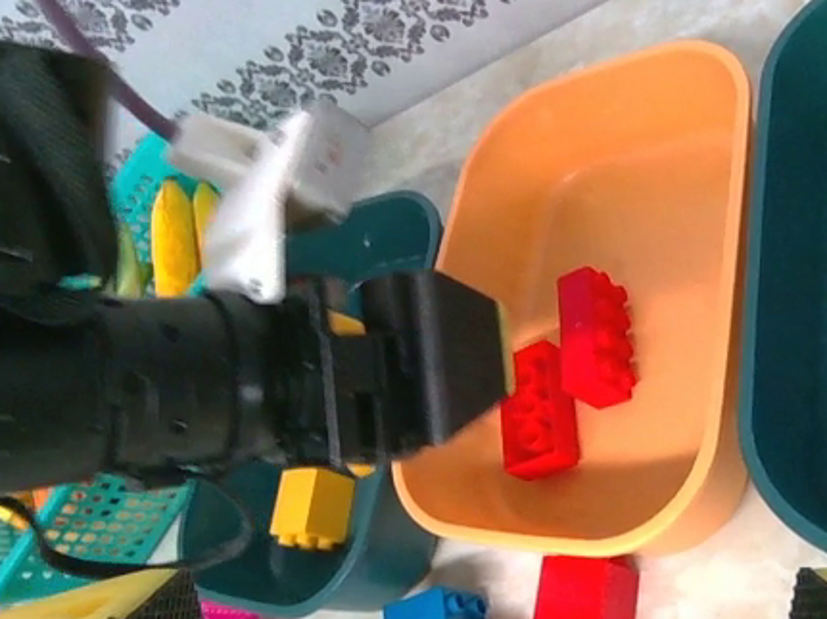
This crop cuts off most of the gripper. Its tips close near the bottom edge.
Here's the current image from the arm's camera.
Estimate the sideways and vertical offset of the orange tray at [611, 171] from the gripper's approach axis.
6.9 centimetres to the right, 3.8 centimetres down

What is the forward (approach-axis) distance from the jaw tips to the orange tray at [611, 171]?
36.0 centimetres

